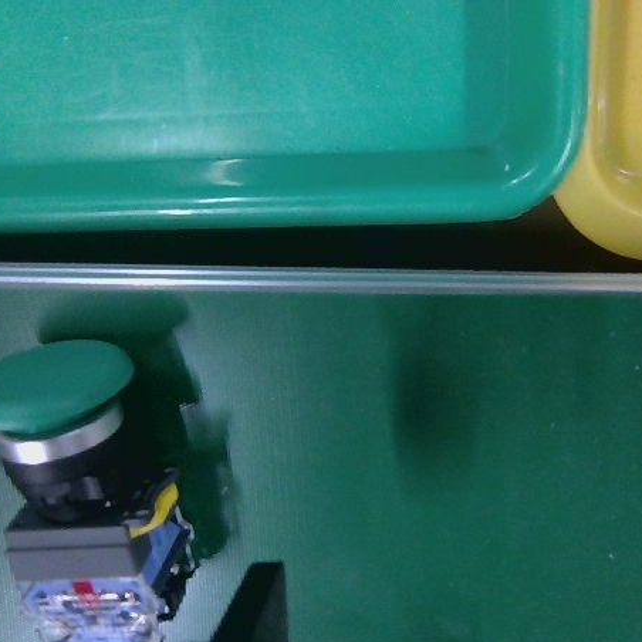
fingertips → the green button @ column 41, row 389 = 0.112 meters
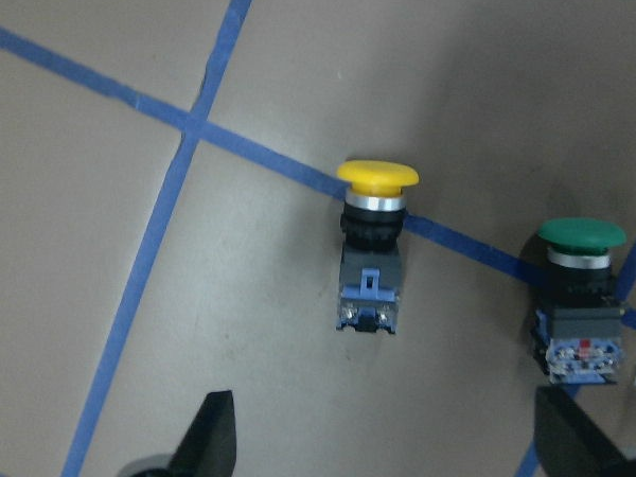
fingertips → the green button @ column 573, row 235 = 0.127 meters
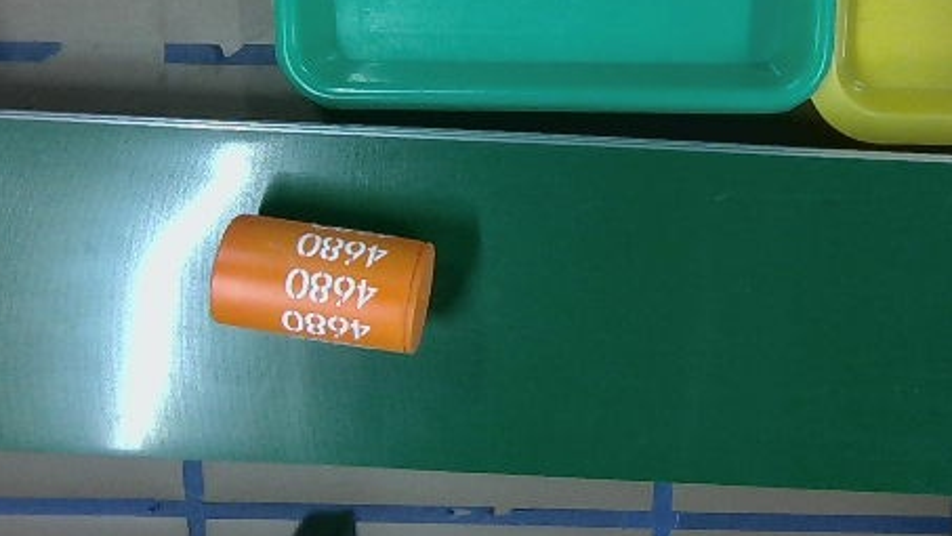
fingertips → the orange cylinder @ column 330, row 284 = 0.256 meters
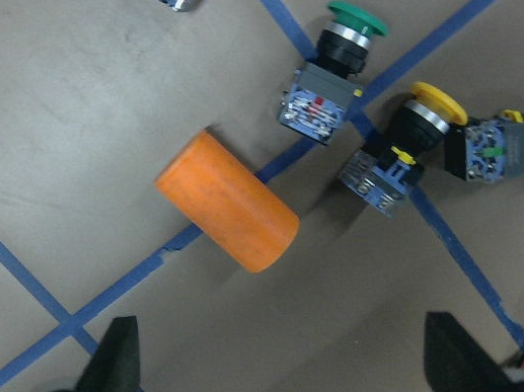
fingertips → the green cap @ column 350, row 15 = 0.175 meters
